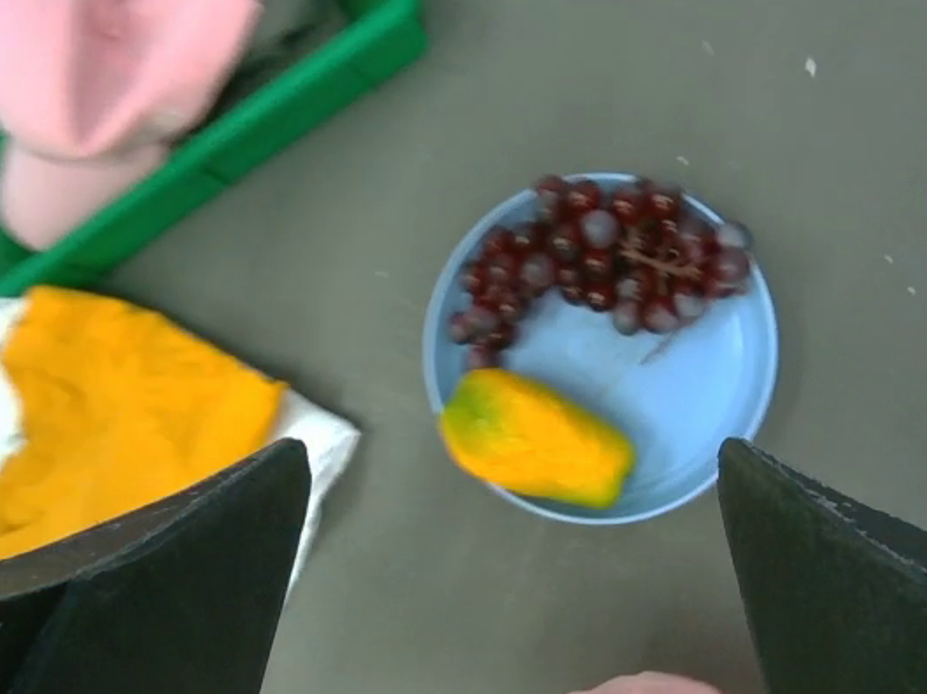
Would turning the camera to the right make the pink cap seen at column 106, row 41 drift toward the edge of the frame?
Yes.
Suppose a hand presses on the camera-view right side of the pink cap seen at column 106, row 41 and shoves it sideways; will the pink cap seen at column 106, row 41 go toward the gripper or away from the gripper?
Away from the gripper.
